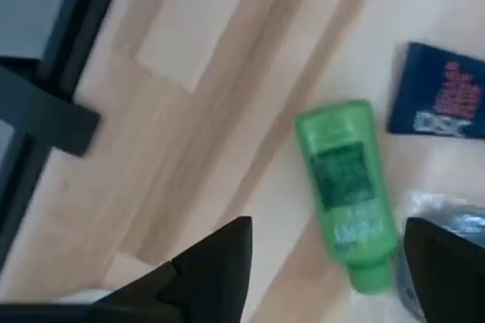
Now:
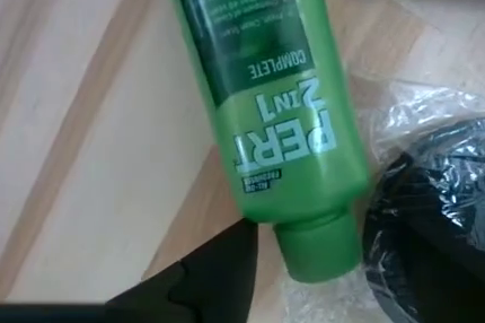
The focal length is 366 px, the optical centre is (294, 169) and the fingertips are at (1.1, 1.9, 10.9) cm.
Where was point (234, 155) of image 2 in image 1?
[332, 233]
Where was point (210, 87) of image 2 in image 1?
[322, 201]
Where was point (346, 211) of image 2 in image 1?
[385, 261]
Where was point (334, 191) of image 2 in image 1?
[380, 252]
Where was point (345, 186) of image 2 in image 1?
[385, 249]
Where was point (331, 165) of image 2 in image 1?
[379, 240]
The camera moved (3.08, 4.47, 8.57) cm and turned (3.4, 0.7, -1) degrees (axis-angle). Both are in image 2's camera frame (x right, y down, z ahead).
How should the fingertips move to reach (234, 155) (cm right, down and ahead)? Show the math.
Match in image 1: (332, 233)
Lens distortion: small
With the camera's turn undone = (332, 233) rotated by (-3.4, -0.7, 1) degrees = (327, 256)
Disparity in y = 256 - 155 = 101 px
Pixels from centre = 256 - 169 = 87 px
Depth = (focal length · move down - pixels from centre · move ahead) / disparity = (366 · 4.47 - 87 · 8.57) / 101 = (1636.02 - 745.59) / 101 = 890.43 / 101 = 8.8 cm
Right of the camera = (x - centre x) · depth / focal length = (234 - 294) · 8.8 / 366 = -1.4 cm
Down from the camera = (y - centre y) · depth / focal length = (155 - 169) · 8.8 / 366 = -0.3 cm
Offset = (right, down, depth) - fingertips = (-1.4, -0.3, 8.8) - (1.1, 1.9, 10.9) = (-2.5, -2.2, -2.1) cm
Between the fingers? no
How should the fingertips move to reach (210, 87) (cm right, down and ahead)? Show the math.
Match in image 1: (322, 201)
Lens distortion: small
With the camera's turn undone = (322, 201) rotated by (-3.4, -0.7, 1) degrees = (317, 223)
Disparity in y = 223 - 87 = 136 px
Pixels from centre = 223 - 169 = 54 px
Depth = (focal length · move down - pixels from centre · move ahead) / disparity = (366 · 4.47 - 54 · 8.57) / 136 = (1636.02 - 462.78) / 136 = 1173.24 / 136 = 8.6 cm
Right of the camera = (x - centre x) · depth / focal length = (210 - 294) · 8.6 / 366 = -2.0 cm
Down from the camera = (y - centre y) · depth / focal length = (87 - 169) · 8.6 / 366 = -1.9 cm
Offset = (right, down, depth) - fingertips = (-2.0, -1.9, 8.6) - (1.1, 1.9, 10.9) = (-3.1, -3.8, -2.3) cm
Between the fingers? no
